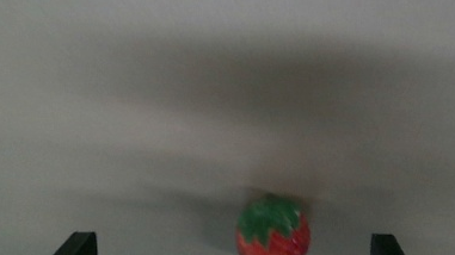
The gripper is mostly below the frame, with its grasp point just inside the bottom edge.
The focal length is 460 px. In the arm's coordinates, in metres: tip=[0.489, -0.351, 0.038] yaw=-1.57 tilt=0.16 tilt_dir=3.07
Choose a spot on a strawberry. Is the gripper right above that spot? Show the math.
Strawberry: at (272, 225)
Spot straight below the gripper: (241, 183)
Offset right in the picture ≈ 0.014 m
Offset up in the picture ≈ -0.009 m
Picture right, in the arm's axes = (cos(yaw), sin(yaw)) = (cos(-1.57), sin(-1.57)) = (0.001, -1.000)
Picture up, in the arm's axes = (-sin(yaw), cos(yaw)) = (1.000, 0.001)
Move = offset right × picture right + offset up × picture up = 0.014 × (0.001, -1.000) + (-0.009) × (1.000, 0.001) = (-0.009, -0.014) m
New position = tip + move = (0.489, -0.351) + (-0.009, -0.014) = (0.480, -0.365) m
Length of the move = √((-0.009)² + (-0.014)²) = 0.017 m
Lined up (within 0.02 m)? 0.017 < 0.02, so yes
